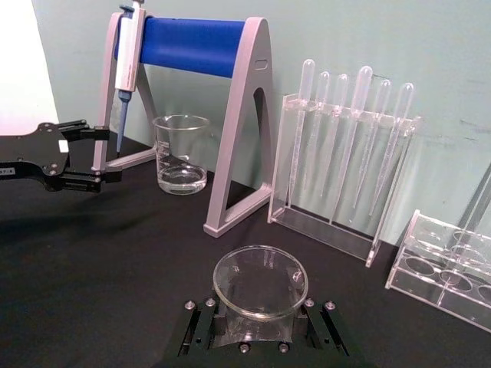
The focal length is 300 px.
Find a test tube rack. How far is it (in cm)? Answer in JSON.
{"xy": [341, 153], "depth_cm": 42.2}
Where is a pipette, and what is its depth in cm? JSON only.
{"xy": [309, 64], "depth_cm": 35.9}
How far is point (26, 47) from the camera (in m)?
0.854
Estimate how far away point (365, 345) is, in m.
0.285
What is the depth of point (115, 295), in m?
0.315
